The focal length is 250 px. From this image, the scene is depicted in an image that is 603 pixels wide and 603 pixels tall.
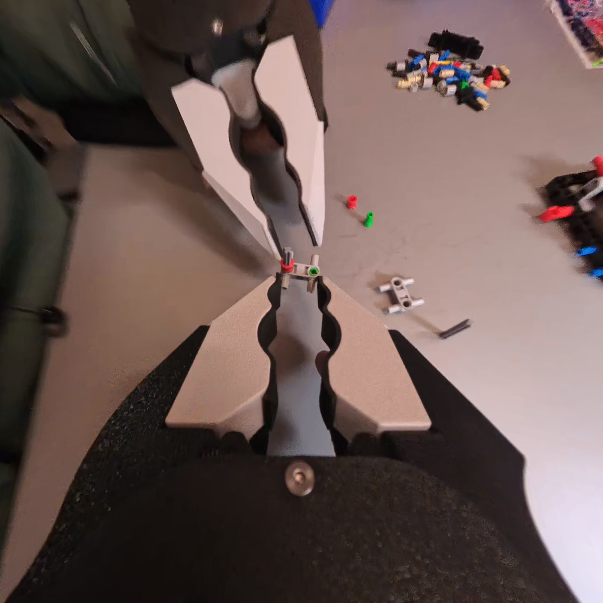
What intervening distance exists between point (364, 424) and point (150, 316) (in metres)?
0.177

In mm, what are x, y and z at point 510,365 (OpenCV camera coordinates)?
(128, 39, 155)

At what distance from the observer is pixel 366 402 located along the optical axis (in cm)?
6.8

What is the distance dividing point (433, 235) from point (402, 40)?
9.91 inches

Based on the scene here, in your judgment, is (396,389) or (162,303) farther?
(162,303)

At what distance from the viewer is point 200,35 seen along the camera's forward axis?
123 mm

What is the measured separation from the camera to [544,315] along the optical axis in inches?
6.44

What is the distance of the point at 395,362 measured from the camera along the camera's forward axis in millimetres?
80

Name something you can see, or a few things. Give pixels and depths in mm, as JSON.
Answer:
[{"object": "black axle", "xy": [455, 328], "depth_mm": 147}, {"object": "loose red bush", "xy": [351, 201], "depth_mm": 199}, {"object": "connector", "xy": [300, 269], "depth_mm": 152}]

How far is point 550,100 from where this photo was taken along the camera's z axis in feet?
0.758

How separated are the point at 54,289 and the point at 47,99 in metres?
0.203

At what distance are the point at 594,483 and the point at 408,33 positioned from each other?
1.384ft

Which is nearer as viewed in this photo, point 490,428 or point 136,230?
point 490,428

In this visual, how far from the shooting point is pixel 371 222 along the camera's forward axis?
19.4cm

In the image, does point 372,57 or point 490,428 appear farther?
point 372,57

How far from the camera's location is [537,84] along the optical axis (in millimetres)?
239

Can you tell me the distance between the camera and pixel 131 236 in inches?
8.40

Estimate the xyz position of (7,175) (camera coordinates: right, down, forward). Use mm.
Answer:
(-202, -87, 174)
